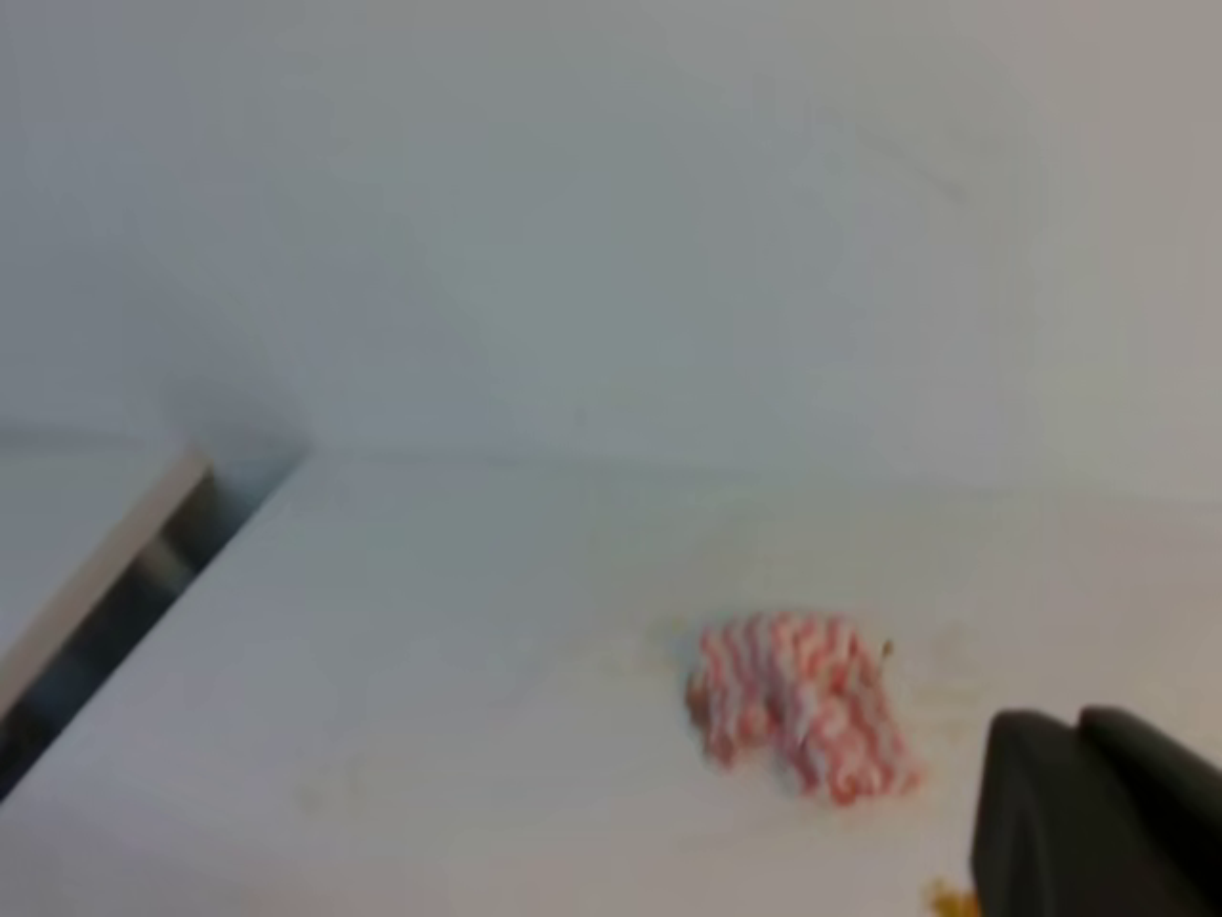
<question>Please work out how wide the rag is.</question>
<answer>around 9.2 centimeters</answer>
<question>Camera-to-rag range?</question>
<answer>around 53.8 centimeters</answer>
